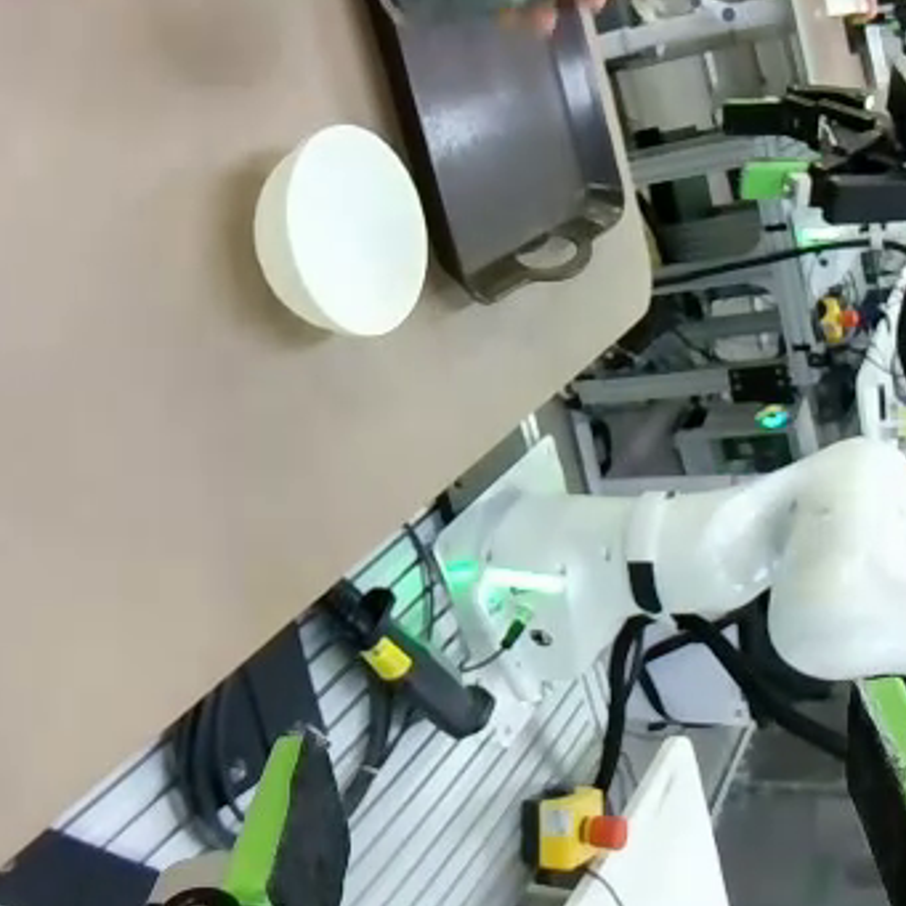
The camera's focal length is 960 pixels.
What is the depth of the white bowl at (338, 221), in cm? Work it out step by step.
Real span: about 12.0 cm
Edge pixels: (340, 126), (340, 333)
Span in pixels = 333 - 126 = 207 px
Distance from the camera = focal length * real span / span in pixels = 960 * 12.0 / 207 = 55.7 cm
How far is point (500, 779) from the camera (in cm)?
96.8
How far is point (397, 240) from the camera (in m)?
0.576
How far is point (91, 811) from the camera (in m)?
0.535
